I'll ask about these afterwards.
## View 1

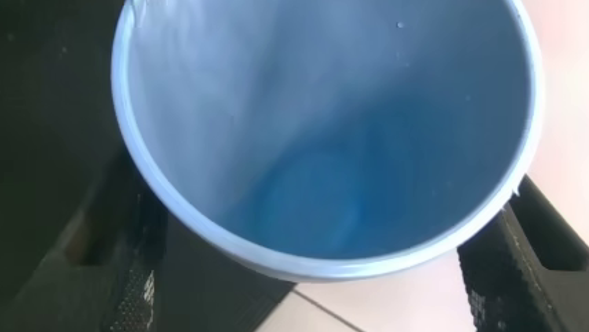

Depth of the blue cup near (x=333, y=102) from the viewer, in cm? 13.4
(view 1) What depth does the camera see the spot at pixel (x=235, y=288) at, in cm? 41.8
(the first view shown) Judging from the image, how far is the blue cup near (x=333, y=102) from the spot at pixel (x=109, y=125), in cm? 18.1
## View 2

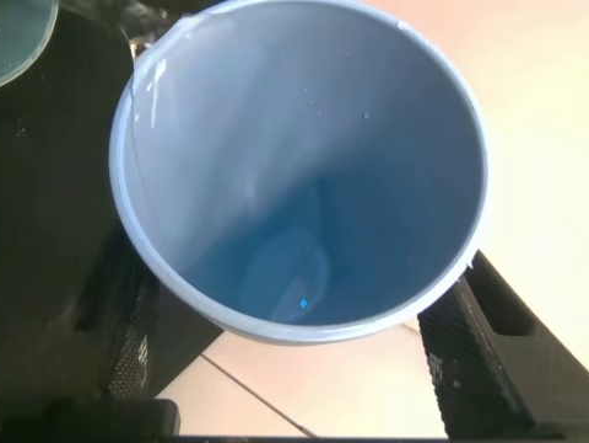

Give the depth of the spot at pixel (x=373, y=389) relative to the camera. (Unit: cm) 46.8
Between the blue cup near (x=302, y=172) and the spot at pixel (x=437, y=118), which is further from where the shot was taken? blue cup near (x=302, y=172)
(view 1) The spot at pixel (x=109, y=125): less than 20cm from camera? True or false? False
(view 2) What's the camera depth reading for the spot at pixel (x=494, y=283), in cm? 8.8
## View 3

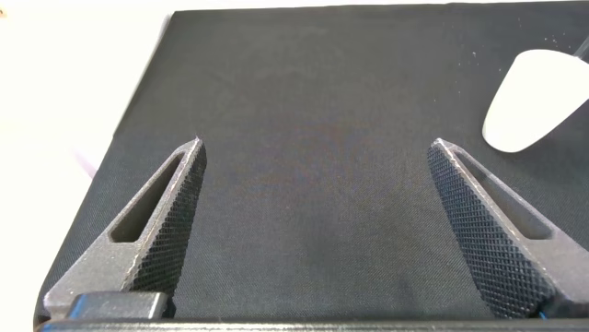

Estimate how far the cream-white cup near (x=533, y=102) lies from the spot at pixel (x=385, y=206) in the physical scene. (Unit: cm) 19.0
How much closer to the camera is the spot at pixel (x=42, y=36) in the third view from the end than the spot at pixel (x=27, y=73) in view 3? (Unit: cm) 29.9
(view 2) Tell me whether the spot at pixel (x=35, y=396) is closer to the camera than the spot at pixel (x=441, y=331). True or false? True
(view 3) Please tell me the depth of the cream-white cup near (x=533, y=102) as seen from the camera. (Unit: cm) 31.3
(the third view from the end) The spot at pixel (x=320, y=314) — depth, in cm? 47.1
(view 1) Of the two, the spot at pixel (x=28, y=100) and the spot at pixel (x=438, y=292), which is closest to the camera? spot at pixel (x=28, y=100)
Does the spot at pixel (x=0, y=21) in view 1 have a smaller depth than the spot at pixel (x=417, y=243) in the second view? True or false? False
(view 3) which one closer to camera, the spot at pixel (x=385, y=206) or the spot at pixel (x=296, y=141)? spot at pixel (x=385, y=206)
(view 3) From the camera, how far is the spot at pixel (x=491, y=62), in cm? 50.0
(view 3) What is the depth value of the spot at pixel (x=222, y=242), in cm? 31.5
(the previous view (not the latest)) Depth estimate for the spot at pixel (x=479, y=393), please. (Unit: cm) 7.8
